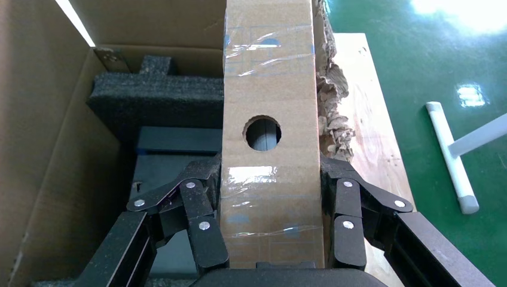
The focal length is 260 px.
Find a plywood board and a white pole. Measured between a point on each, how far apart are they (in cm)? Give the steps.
Plywood board: pixel (377, 164), depth ≈ 116.0 cm
White pole: pixel (467, 200), depth ≈ 116.7 cm
Gap in the image plane ≈ 44.4 cm
Depth gap = 116.7 − 116.0 = 0.7 cm
Total distance = √(gap in the image plane² + depth gap²) = √(44.4² + 0.7²) = 44.4 cm
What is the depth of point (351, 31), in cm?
147.9
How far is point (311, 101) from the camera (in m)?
0.137
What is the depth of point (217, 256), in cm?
7.7
